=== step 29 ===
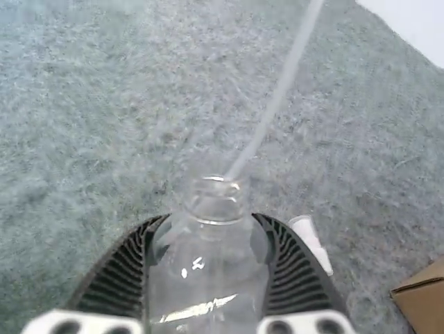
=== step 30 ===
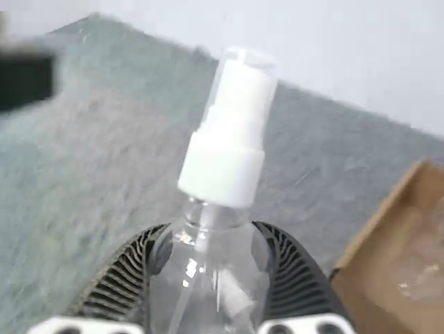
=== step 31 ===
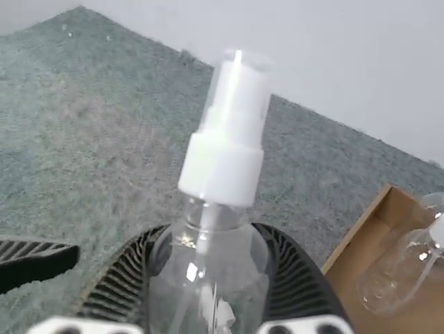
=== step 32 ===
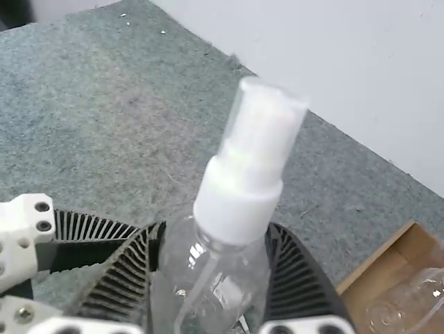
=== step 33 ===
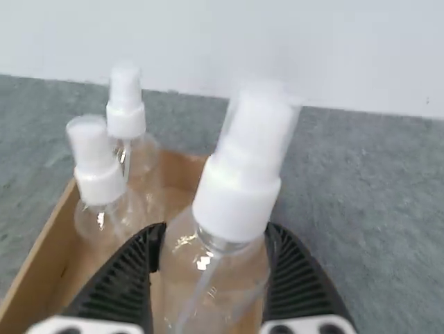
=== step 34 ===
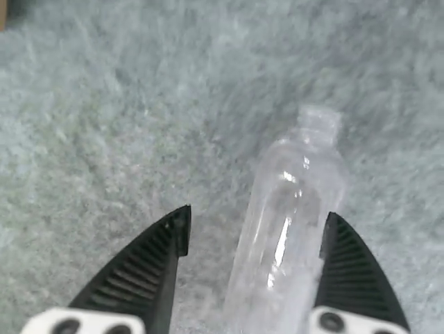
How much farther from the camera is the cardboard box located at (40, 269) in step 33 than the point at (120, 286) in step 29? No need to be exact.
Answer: 164 mm
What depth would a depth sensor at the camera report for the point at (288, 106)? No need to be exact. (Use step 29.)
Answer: 284 mm
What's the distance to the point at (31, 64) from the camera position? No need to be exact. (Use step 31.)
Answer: 548 mm
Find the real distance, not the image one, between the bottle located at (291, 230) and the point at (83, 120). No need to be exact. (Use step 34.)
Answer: 122 mm
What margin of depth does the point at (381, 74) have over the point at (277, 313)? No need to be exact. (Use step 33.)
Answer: 382 mm
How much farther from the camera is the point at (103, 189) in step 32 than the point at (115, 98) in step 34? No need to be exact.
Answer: 191 mm
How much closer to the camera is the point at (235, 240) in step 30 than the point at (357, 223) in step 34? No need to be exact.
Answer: 73 mm
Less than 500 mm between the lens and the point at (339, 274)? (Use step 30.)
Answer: yes
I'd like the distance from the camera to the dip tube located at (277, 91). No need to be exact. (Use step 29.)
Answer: 291 mm
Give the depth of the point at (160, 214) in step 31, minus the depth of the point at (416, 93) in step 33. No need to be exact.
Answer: -105 mm
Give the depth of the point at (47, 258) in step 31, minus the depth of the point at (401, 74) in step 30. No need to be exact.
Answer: -346 mm
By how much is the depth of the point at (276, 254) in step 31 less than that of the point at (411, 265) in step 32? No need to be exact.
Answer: 237 mm
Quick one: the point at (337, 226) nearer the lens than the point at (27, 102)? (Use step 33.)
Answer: yes
